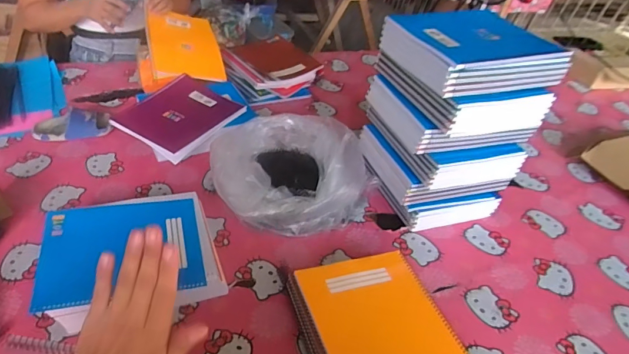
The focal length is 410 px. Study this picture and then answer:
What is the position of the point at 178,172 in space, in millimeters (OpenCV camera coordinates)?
(-307, -11, 900)

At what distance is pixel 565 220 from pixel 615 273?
14.4 centimetres

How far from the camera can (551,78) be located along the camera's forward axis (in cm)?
77.4

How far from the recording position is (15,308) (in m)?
0.599

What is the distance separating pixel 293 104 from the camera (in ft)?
3.927

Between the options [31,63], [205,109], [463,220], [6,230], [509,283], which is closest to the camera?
[6,230]

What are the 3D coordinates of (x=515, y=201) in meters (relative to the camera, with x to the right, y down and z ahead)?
(0.466, 0.061, 1.028)

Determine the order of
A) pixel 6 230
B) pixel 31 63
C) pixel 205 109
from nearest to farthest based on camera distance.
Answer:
1. pixel 6 230
2. pixel 205 109
3. pixel 31 63

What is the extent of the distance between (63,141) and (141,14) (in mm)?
464

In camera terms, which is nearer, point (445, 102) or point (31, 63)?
point (445, 102)

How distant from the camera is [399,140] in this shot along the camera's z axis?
0.832m

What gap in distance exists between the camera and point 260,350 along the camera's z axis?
62.3cm

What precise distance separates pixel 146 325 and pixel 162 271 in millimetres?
50

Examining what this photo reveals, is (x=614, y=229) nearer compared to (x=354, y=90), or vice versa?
(x=614, y=229)

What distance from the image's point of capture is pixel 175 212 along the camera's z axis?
2.399ft

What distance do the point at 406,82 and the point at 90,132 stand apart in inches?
28.19

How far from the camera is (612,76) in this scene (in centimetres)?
160.1

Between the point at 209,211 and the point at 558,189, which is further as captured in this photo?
the point at 558,189

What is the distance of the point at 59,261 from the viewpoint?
2.024 feet

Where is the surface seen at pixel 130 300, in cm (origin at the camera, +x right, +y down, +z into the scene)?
(-16.5, 11.1, 35.1)

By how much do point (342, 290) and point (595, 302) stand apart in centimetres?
50.5

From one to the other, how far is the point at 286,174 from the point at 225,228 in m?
0.164

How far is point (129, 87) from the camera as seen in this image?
3.758ft
